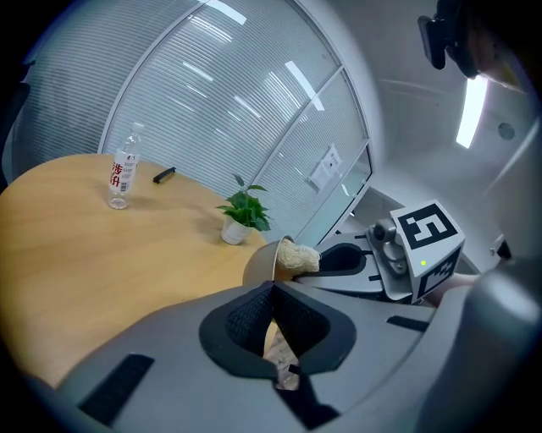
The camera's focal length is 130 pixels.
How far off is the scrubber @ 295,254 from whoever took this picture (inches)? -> 5.2 inches
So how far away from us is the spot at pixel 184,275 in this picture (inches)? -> 9.4 inches
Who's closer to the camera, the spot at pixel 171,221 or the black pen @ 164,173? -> The spot at pixel 171,221
